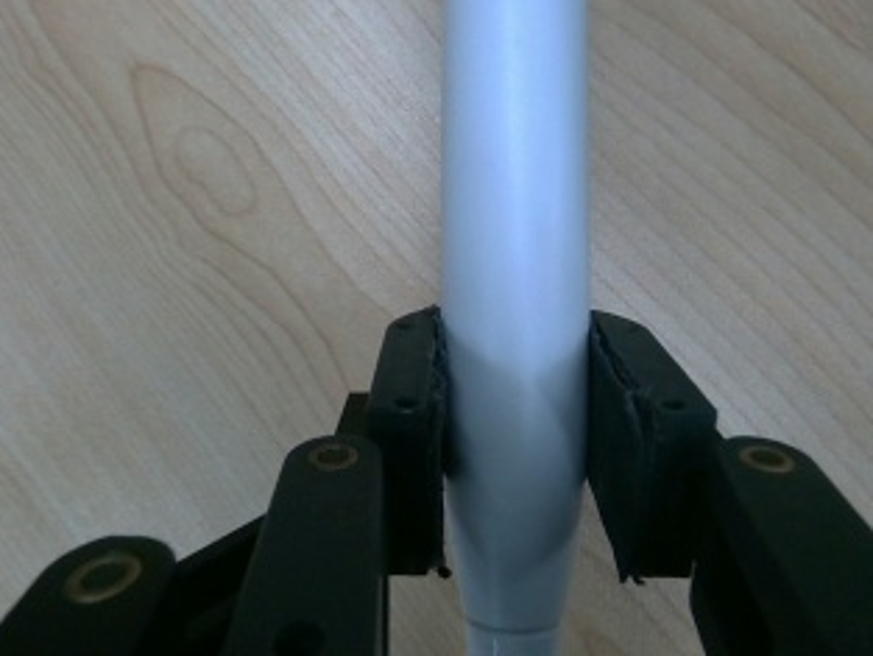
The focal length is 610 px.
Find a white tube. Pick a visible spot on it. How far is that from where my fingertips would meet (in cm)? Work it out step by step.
Where the fingertips would meet: at (507, 356), depth: about 11.2 cm
White tube: at (514, 48), depth: about 8.6 cm
Ahead = object depth - fingertip depth = 8.6 - 11.2 = -2.6 cm
Right of the fingertips: about -0.1 cm
Down from the fingertips: about -4.5 cm
Total distance = sqrt(ahead^2 + right^2 + down^2) = sqrt((-2.6)^2 + (-0.1)^2 + (-4.5)^2) = 5.2 cm
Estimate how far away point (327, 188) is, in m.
0.139
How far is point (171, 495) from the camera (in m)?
0.135
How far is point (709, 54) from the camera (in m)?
0.140
